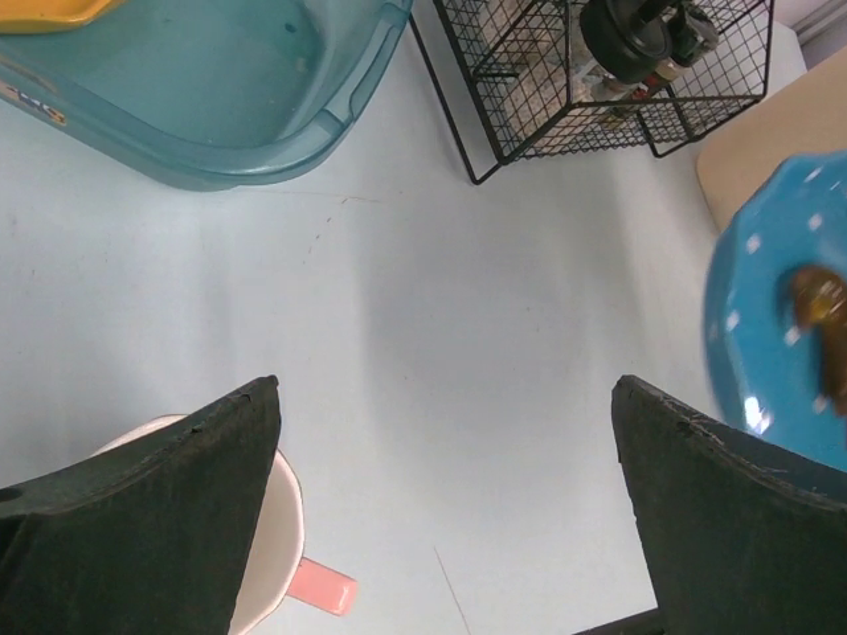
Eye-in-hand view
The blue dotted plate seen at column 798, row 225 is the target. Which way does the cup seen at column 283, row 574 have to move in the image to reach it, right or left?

right

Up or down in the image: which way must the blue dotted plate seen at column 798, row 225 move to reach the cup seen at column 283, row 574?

down

